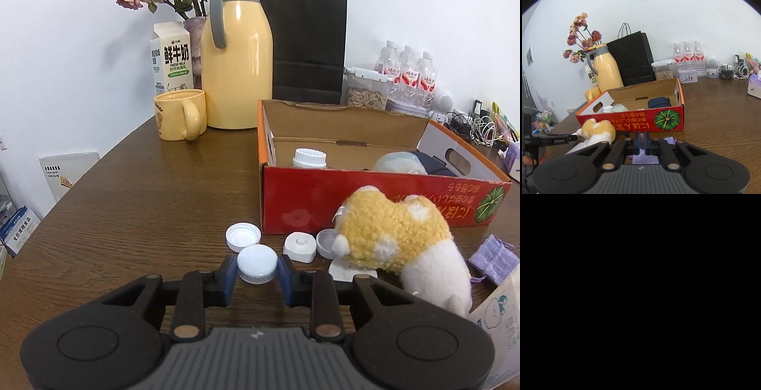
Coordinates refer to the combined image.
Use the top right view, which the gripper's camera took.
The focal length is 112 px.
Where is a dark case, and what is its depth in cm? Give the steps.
Pixel: (658, 102)
Edge pixels: (647, 103), (670, 101)
Size in pixels = √((670 − 647)² + (103 − 101)²) = 23 px
True size ≈ 7.5 cm
Distance from the camera = focal length × true size ÷ size in pixels = 112 × 7.5 ÷ 23 = 36.5 cm
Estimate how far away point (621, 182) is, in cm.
4.3
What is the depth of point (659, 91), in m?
0.457
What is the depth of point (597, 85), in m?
0.694
